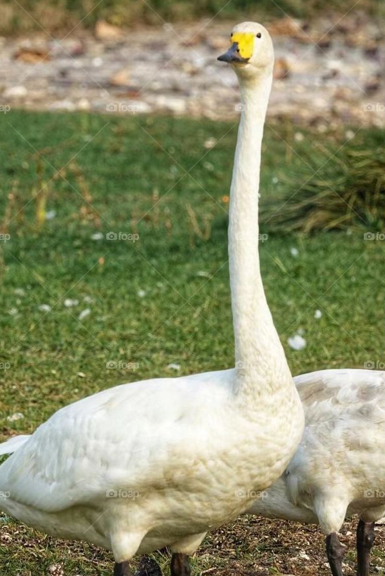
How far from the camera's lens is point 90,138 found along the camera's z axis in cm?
2632

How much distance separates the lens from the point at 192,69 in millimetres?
33679

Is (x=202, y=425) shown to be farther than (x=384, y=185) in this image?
No

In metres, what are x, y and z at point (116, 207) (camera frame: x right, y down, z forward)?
(-0.68, -0.72, 21.89)

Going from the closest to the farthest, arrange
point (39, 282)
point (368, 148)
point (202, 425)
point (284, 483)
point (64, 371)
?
1. point (202, 425)
2. point (284, 483)
3. point (64, 371)
4. point (39, 282)
5. point (368, 148)

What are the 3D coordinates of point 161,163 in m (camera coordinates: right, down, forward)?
(-0.31, -1.27, 24.82)

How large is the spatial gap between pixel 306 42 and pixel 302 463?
88.3ft

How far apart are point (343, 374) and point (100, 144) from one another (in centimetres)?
1612

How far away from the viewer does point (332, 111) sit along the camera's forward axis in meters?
29.2

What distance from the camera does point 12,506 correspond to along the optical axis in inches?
352

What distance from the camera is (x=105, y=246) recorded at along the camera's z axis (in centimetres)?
1979

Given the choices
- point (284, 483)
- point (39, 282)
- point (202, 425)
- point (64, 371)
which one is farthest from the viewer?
point (39, 282)

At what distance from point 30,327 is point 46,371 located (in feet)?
4.69

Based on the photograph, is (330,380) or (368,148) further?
(368,148)

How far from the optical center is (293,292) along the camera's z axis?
699 inches

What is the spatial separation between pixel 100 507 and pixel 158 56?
26.7 m

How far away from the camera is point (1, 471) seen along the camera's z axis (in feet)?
29.9

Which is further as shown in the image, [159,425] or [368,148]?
[368,148]

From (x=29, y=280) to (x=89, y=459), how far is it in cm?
972

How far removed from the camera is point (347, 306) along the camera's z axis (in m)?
17.2

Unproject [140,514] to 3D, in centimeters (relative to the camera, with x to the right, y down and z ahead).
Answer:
(-18, 77, 824)

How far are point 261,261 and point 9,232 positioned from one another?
2.29 metres

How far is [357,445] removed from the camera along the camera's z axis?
30.8 ft
